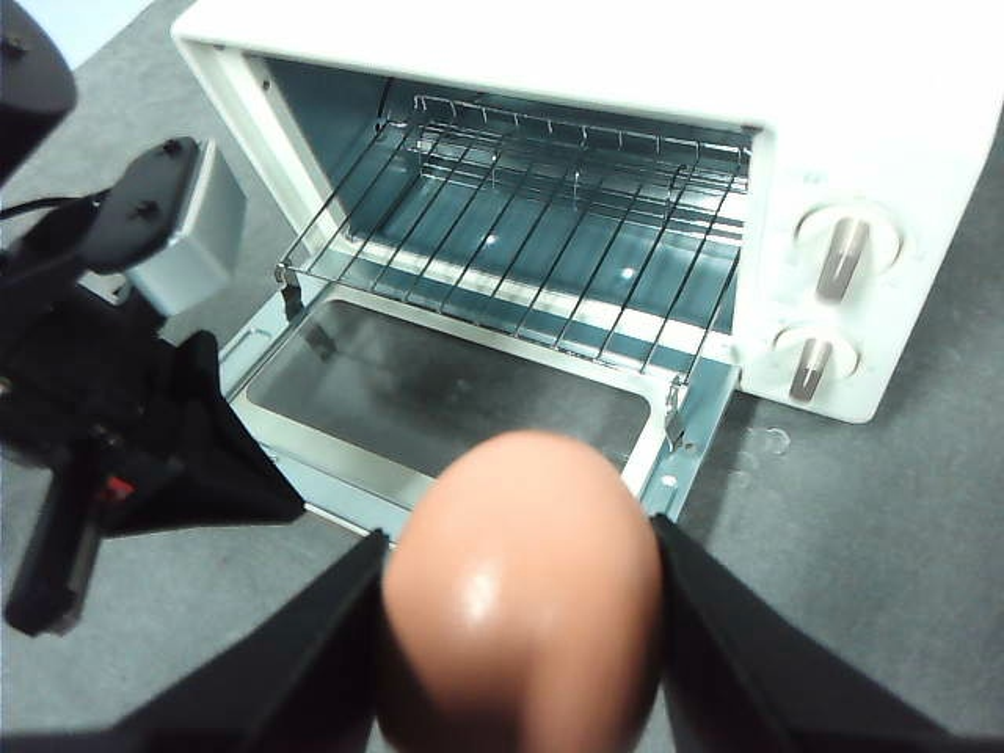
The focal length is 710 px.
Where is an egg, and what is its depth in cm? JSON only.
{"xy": [521, 595], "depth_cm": 8.6}
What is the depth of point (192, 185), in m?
0.233
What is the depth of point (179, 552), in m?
0.417
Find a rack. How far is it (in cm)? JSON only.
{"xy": [581, 239], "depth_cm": 46.1}
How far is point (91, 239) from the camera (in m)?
0.225
